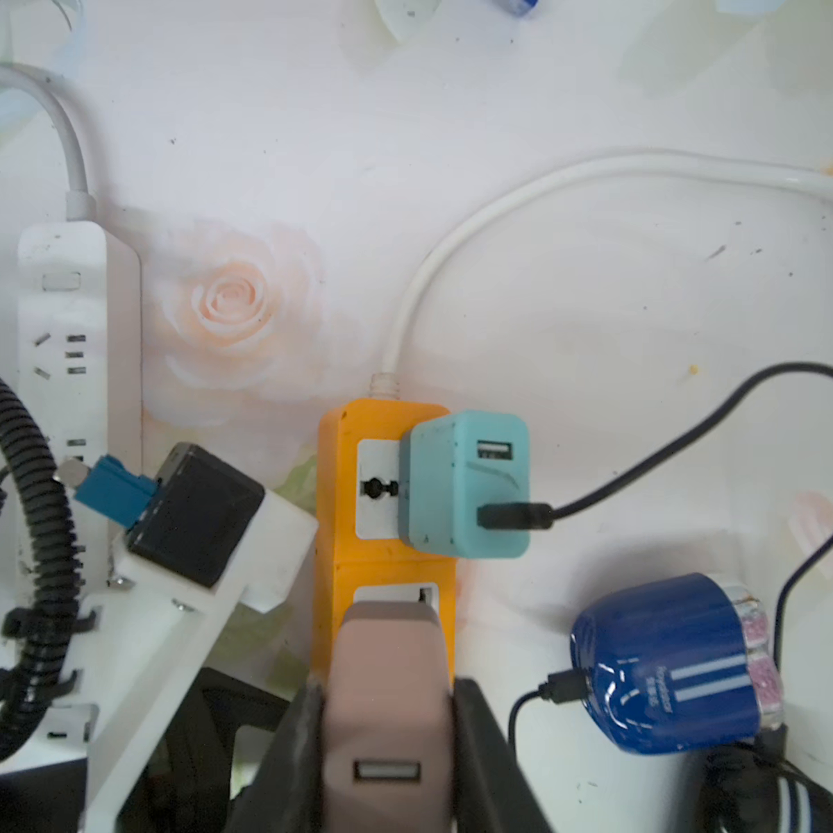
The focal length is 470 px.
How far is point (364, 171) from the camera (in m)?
0.220
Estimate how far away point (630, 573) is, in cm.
20.5
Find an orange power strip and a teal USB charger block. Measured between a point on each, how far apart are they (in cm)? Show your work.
Orange power strip: at (358, 562), depth: about 16.2 cm
Teal USB charger block: at (464, 461), depth: about 13.4 cm
Difference in the image plane: about 4.7 cm
Depth difference = 16.2 - 13.4 = 2.8 cm
Straight-line distance = sqrt(difference in the image plane^2 + depth difference^2) = sqrt(4.7^2 + 2.8^2) = 5.5 cm
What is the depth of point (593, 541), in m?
0.207
